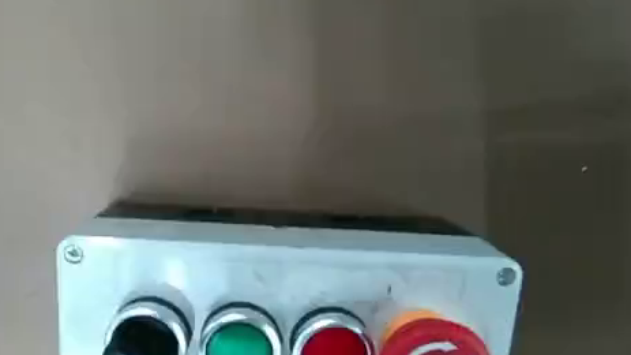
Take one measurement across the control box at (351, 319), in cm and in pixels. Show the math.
Actual size: about 16.7 cm
Opposite edges: (59, 307), (512, 327)
Size in the image = sqrt((512 - 59)^2 + (327 - 307)^2) = 453 px
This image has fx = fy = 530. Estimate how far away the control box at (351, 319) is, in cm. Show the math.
Distance from the camera = focal length * actual size / size in the image = 530 * 16.7 / 453 = 19.5 cm
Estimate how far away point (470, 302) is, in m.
0.191
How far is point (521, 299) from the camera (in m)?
0.262
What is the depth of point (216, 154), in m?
0.247
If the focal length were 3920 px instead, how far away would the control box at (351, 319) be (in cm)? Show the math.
Distance from the camera = focal length * actual size / size in the image = 3920 * 16.7 / 453 = 144.5 cm
